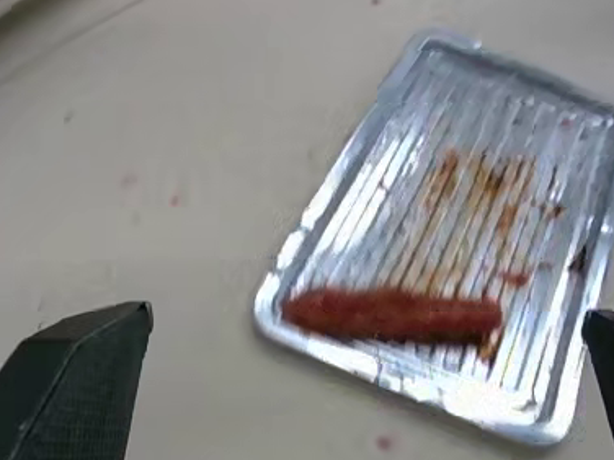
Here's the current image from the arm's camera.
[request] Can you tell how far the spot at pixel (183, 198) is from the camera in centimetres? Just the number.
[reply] 30.6
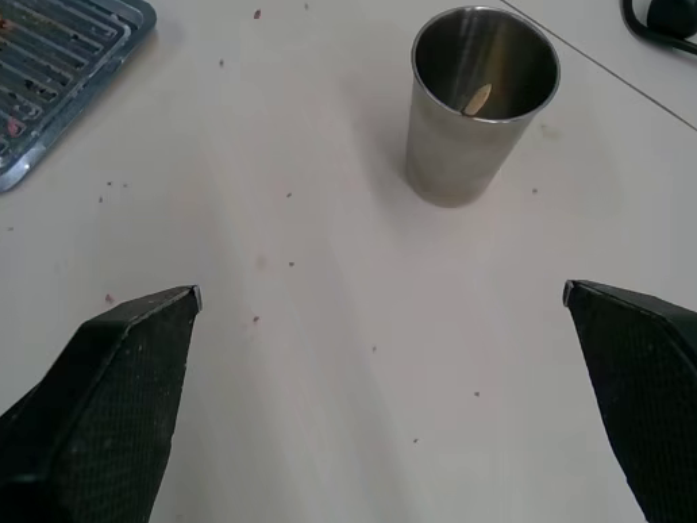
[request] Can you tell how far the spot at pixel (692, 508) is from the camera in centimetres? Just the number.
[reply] 6.6
